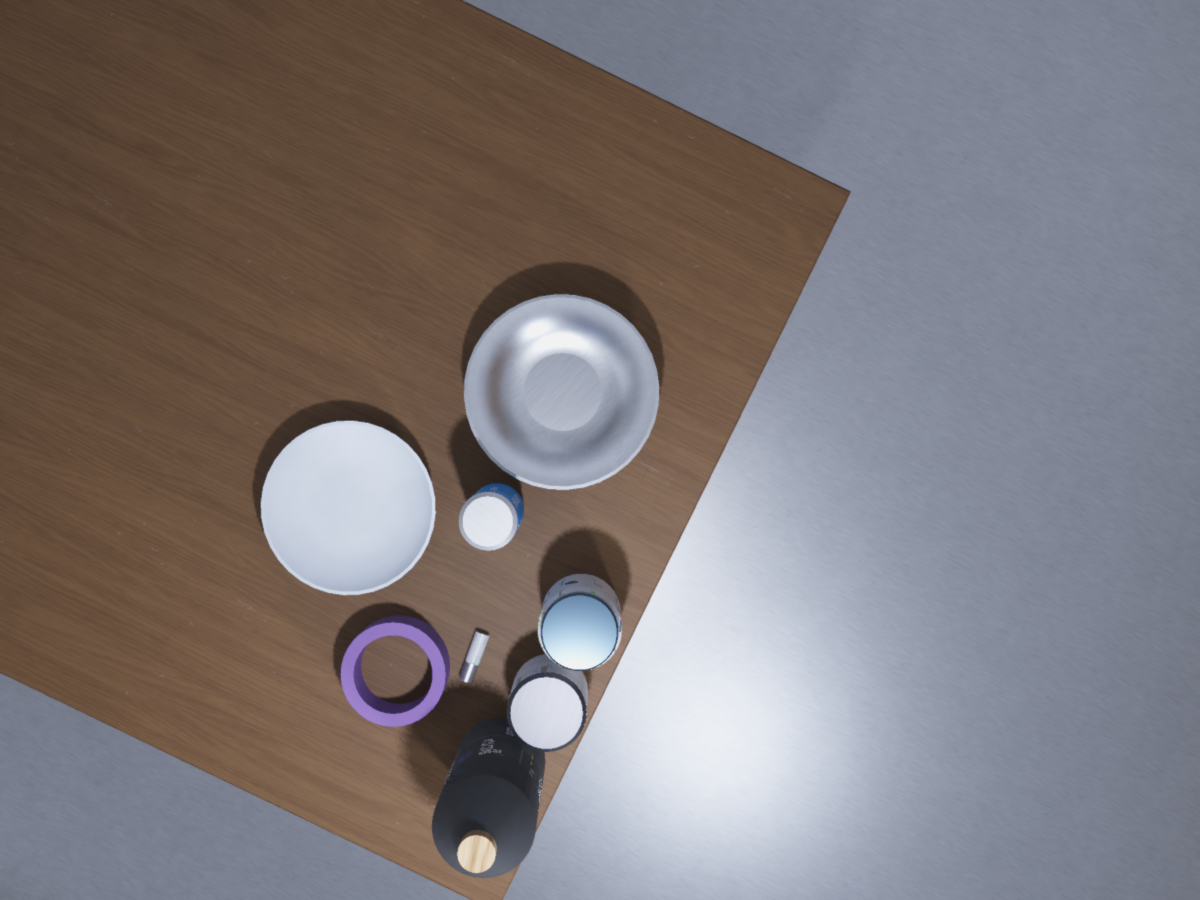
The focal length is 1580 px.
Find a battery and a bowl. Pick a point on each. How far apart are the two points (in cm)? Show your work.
Battery: at (474, 656), depth: about 154.9 cm
Bowl: at (561, 391), depth: about 154.9 cm
Difference in the image plane: about 27.3 cm
Depth difference = 154.9 - 154.9 = 0.0 cm
Straight-line distance = sqrt(difference in the image plane^2 + depth difference^2) = sqrt(27.3^2 + 0.0^2) = 27.3 cm
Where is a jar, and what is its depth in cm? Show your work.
Position in the image: (580, 622)
Edge pixels: (538, 622), (621, 622)
Span in pixels = 621 - 538 = 83 px
Physical span: about 7.5 cm
Depth = focal length * physical span / span in pixels = 1580 * 7.5 / 83 = 142.8 cm
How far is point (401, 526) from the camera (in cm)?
155.1
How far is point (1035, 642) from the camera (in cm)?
241.2
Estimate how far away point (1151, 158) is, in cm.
238.2
